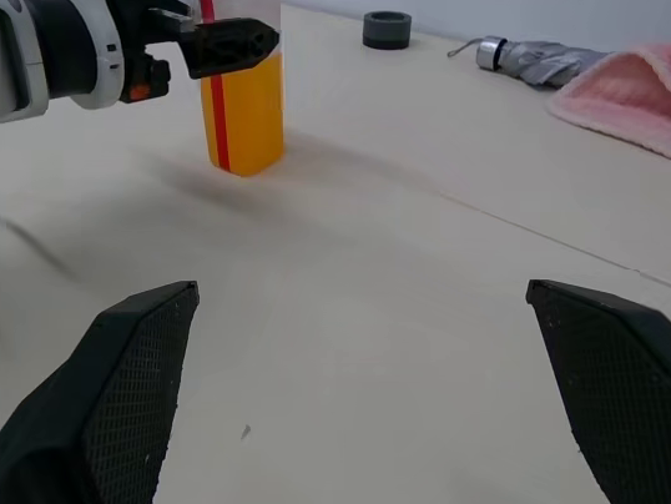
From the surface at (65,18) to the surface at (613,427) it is 0.285 m.
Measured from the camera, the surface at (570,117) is 0.482 m away.
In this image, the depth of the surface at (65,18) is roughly 0.242 m.
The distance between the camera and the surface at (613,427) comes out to 0.077 m.
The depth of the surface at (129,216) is 0.342 m.
